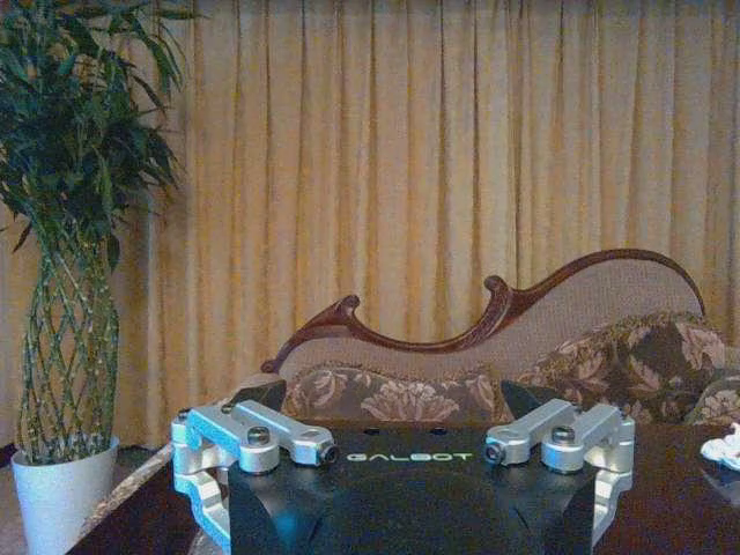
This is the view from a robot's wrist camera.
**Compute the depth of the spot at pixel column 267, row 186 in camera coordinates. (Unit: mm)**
The camera is 2289 mm from the spot at pixel column 267, row 186.

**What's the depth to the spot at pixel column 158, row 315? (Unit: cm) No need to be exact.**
229 cm from the camera.

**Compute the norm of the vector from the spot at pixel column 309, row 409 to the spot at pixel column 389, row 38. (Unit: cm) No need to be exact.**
Looks like 182 cm.

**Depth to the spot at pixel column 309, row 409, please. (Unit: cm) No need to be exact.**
Depth: 145 cm.

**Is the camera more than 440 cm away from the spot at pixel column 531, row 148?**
no

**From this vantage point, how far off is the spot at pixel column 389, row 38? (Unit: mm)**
It's 2243 mm away.

